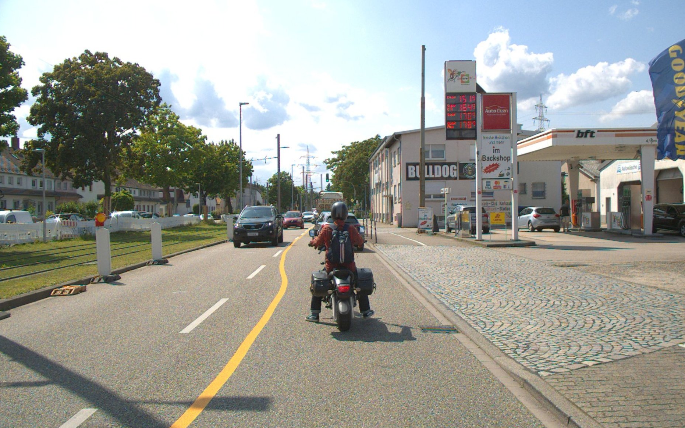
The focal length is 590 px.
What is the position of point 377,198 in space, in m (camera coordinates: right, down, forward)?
(4.45, -1.92, 76.17)

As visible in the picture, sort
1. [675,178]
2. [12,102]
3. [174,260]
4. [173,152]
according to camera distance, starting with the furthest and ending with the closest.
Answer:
[173,152] > [675,178] > [12,102] > [174,260]

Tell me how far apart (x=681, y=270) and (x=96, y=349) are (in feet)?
40.9

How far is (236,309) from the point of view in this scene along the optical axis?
933 cm

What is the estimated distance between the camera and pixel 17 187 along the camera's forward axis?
63.7 metres

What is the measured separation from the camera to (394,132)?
49010 millimetres

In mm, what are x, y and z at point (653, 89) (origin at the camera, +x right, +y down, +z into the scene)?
(8794, -3363, 16667)

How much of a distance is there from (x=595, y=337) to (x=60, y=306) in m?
8.41

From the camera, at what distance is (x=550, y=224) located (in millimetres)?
35044

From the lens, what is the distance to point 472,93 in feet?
82.6

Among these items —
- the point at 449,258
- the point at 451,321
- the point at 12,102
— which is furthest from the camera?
the point at 12,102

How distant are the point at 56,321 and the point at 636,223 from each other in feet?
92.4

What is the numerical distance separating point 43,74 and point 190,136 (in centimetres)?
2090

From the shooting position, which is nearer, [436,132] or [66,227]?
[66,227]

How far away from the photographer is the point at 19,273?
16029 millimetres

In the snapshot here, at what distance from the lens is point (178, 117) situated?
61.4 metres

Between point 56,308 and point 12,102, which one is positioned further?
point 12,102

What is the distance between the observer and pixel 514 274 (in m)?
13.1

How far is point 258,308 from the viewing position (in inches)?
373

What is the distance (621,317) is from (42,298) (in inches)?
395

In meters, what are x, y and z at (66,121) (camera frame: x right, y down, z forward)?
(-17.77, -5.70, 38.30)

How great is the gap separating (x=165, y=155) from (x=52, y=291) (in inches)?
1721

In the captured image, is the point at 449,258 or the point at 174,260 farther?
the point at 174,260
